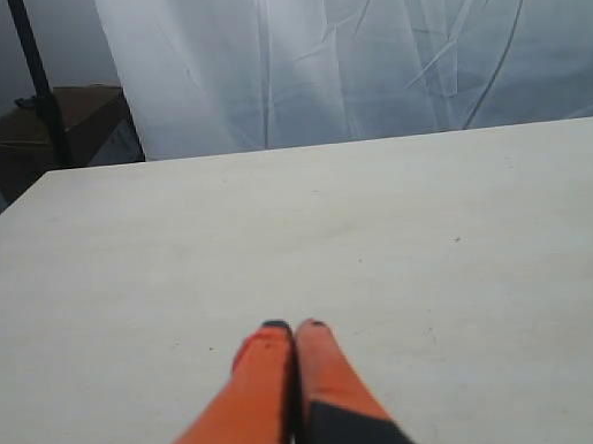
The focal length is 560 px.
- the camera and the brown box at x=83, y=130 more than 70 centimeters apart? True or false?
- true
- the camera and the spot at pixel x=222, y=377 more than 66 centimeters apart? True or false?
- false
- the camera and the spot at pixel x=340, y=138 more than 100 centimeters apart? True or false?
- false
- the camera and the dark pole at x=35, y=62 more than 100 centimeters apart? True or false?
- false
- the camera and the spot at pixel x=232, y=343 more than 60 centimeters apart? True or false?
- false
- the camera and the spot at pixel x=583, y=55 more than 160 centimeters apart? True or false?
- false
